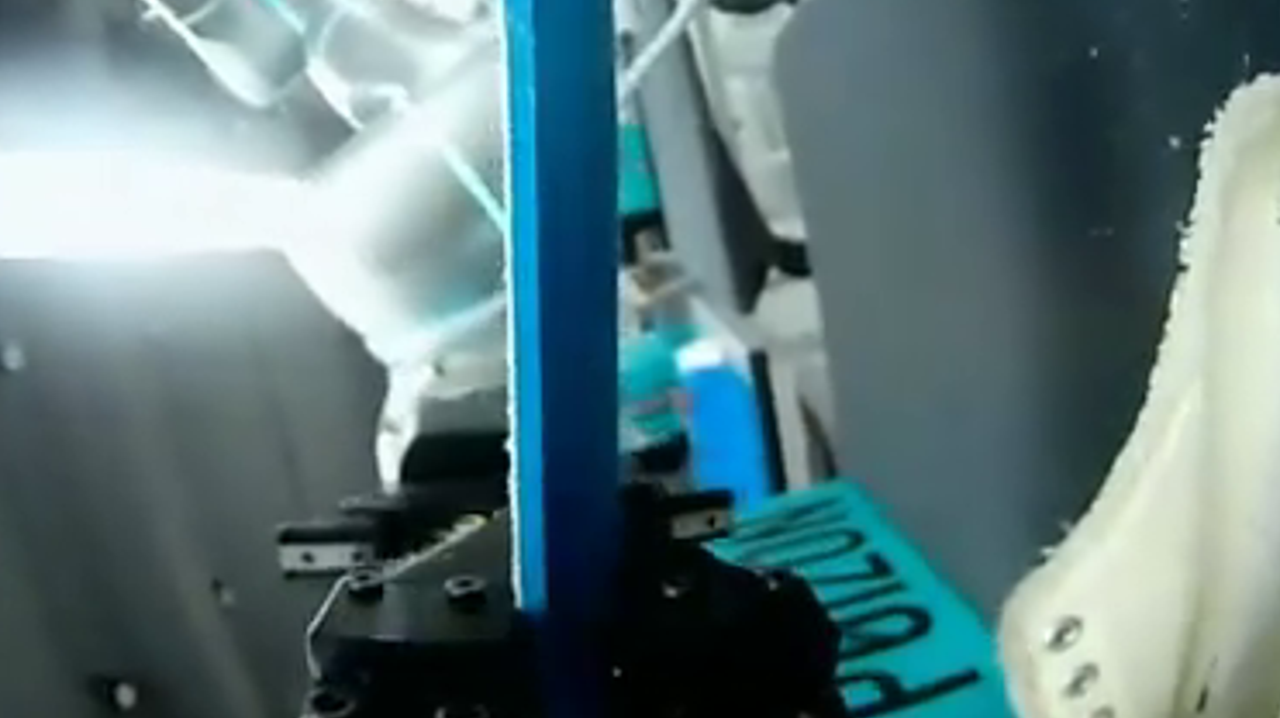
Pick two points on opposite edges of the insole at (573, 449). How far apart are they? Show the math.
True size ≈ 1.2 cm
Edge pixels: (511, 451), (618, 449)
Size in the image = √((618 − 511)² + (451 − 449)²) = 107 px
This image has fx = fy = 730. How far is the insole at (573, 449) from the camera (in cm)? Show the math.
Distance = focal length × true size ÷ size in the image = 730 × 1.2 ÷ 107 = 8.2 cm
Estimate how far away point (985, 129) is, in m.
0.288
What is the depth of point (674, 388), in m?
1.907
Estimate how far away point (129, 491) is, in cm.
266.8
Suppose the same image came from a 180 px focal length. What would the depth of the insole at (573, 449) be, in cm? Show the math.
Distance = focal length × true size ÷ size in the image = 180 × 1.2 ÷ 107 = 2.0 cm
